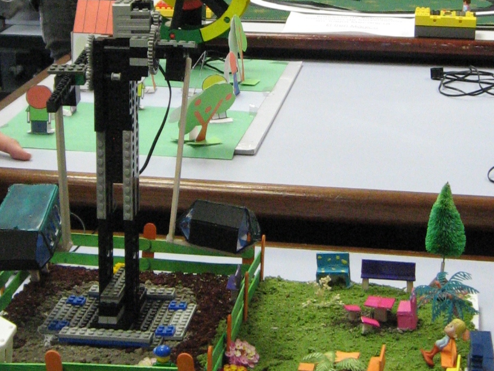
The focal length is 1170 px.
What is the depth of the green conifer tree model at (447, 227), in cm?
129.2
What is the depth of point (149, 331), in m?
1.20
